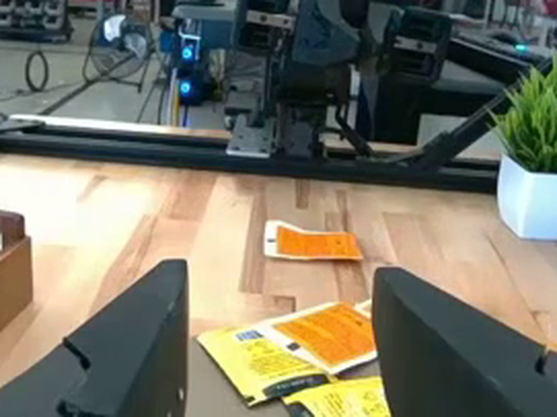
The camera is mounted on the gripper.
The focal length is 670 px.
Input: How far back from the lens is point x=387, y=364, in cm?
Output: 10.1
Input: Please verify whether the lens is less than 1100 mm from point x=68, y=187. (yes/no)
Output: yes
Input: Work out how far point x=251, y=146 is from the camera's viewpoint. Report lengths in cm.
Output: 73.2
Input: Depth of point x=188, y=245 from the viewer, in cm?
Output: 52.7
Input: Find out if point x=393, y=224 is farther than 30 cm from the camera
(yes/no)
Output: yes
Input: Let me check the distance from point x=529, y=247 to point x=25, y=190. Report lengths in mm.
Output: 450
